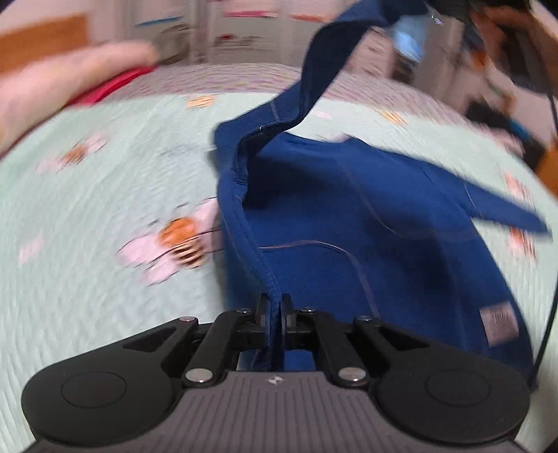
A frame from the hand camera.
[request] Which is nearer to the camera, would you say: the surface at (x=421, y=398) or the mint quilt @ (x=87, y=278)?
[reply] the surface at (x=421, y=398)
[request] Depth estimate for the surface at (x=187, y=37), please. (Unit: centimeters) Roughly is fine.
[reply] 167 cm
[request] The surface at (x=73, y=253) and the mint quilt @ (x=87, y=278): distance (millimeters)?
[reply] 46 mm
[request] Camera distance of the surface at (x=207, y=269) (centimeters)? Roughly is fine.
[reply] 23 cm
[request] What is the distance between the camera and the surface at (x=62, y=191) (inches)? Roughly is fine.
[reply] 11 in
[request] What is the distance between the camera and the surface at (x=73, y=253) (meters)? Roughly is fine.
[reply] 0.22 m
